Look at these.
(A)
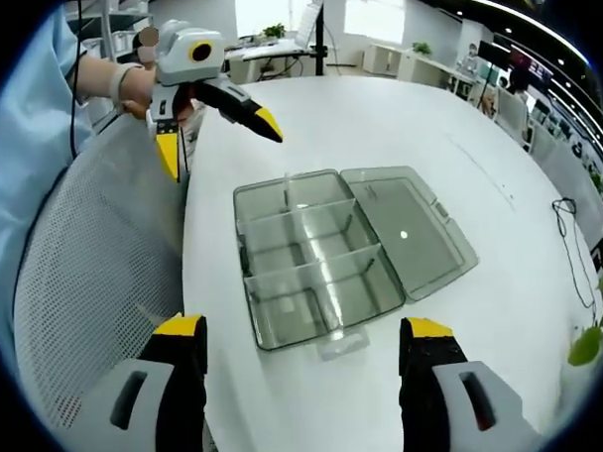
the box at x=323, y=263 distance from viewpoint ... 6.2 inches
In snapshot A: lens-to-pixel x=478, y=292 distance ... 6.9 inches
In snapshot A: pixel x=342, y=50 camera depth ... 127.6 inches
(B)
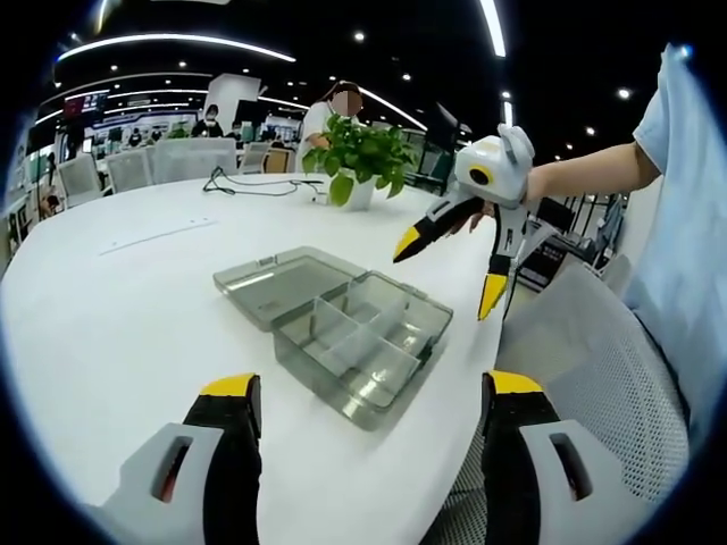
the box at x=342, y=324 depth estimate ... 8.3 inches
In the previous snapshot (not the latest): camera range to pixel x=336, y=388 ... 5.4 inches
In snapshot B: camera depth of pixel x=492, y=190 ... 8.4 inches
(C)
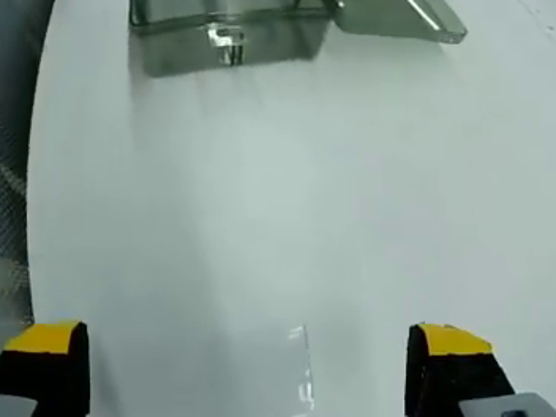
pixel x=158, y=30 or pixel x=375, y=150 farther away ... Pixel x=375, y=150
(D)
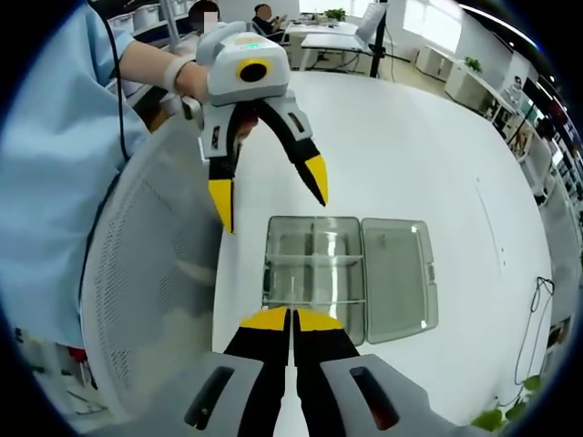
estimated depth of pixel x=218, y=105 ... 6.0 inches
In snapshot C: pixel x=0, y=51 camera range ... 7.3 inches
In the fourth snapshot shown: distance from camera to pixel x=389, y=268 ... 8.9 inches
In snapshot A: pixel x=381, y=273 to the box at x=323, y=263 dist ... 2.2 inches
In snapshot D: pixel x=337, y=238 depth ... 10.6 inches
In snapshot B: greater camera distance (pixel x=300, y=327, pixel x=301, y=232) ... Pixel x=301, y=232
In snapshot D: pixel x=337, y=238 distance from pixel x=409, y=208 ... 5.8 inches
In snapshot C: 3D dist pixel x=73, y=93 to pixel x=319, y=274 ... 7.0 inches
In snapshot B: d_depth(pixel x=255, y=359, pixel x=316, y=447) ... 2.2 inches
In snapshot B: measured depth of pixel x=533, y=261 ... 98.0 inches
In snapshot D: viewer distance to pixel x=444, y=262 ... 9.6 inches
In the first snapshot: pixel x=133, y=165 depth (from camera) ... 8.2 inches
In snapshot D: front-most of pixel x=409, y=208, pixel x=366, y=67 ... Pixel x=409, y=208
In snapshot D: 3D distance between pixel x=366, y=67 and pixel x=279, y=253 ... 107.1 inches
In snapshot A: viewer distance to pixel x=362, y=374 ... 5.6 inches
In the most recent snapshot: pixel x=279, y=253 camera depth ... 10.5 inches
